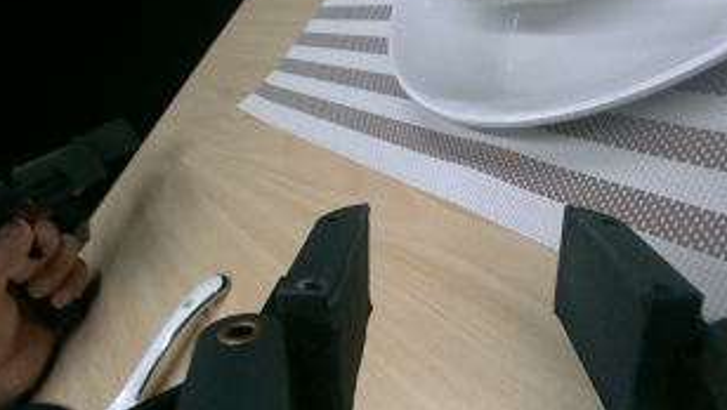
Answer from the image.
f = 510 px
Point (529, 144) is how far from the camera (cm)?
17.2 cm
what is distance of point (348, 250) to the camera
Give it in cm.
8.6 cm
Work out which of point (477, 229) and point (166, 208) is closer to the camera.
point (477, 229)
